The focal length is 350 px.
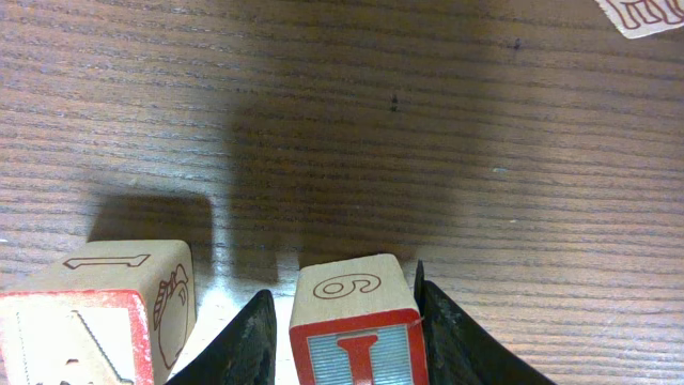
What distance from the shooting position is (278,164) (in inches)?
3.90

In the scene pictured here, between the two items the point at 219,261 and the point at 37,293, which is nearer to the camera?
the point at 37,293

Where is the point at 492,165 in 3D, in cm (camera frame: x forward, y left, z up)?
(10.5, -4.7, 0.8)

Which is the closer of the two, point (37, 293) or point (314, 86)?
point (37, 293)

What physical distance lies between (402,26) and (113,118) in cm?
8.2

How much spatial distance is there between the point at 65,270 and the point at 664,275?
180mm

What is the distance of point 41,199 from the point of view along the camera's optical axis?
0.313 ft

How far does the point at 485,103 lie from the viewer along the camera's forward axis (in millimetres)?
101

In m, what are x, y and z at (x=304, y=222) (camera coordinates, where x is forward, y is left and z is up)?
(0.103, 0.010, -0.010)

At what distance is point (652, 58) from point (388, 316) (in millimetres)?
109

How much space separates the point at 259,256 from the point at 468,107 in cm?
7.6

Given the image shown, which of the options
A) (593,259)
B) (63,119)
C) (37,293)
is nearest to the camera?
(37,293)

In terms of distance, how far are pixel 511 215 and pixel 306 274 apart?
0.218 feet

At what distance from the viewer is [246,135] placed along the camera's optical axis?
9.7 centimetres

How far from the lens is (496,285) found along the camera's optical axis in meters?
0.113

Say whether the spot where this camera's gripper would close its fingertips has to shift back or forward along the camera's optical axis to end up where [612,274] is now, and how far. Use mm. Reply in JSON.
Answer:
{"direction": "forward", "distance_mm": 22}

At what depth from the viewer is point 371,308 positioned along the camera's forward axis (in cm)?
7.8

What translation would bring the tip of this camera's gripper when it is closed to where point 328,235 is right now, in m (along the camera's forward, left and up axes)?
(0.010, 0.003, 0.021)

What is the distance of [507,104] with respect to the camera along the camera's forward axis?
10.1 centimetres

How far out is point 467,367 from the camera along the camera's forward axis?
0.063 meters

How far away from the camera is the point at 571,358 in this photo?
12.2 centimetres

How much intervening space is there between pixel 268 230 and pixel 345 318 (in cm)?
3.8

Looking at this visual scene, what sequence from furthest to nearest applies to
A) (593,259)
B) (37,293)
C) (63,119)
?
1. (593,259)
2. (63,119)
3. (37,293)

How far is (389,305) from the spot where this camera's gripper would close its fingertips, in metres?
0.022

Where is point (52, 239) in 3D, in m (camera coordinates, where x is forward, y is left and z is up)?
(0.098, 0.081, -0.014)

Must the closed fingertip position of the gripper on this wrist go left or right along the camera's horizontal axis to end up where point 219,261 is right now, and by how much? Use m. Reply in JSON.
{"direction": "left", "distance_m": 0.035}
